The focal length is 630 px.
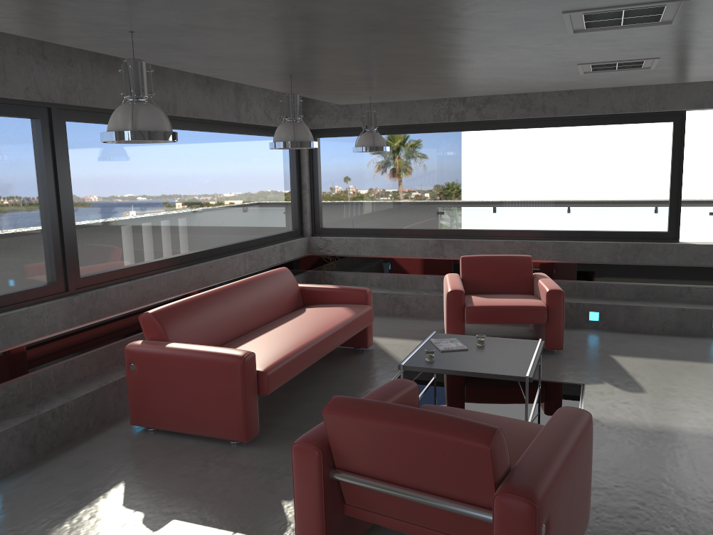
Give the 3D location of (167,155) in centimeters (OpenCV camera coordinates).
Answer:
(-186, -110, 622)

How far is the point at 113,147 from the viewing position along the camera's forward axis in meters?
5.53

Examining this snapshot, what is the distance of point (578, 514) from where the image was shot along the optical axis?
2.96 meters

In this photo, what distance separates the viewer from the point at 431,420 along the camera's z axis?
8.54 ft

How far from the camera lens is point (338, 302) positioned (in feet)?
21.8

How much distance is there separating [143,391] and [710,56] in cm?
477

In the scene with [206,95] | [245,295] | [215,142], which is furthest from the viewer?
[215,142]

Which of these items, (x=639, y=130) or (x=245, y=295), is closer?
(x=245, y=295)

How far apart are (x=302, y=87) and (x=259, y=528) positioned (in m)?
3.79

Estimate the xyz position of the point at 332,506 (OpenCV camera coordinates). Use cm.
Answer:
(-11, 113, 298)

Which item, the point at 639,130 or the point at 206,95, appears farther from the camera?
the point at 639,130

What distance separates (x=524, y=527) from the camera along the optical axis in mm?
2399

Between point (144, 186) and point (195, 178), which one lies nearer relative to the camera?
point (144, 186)

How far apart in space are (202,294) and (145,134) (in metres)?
2.37

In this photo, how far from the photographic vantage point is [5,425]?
4145 millimetres

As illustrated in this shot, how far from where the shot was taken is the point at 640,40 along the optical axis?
152 inches

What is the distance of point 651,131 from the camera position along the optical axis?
7299 mm

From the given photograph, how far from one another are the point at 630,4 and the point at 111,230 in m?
4.39

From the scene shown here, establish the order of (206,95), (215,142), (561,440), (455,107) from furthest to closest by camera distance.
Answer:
(455,107), (215,142), (206,95), (561,440)

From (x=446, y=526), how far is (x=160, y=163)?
15.1 ft

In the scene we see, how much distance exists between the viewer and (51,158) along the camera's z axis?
4852 millimetres

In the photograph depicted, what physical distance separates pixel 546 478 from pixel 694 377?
3.80 meters

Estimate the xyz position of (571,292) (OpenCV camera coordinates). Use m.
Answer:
(2.63, 0.31, 7.72)
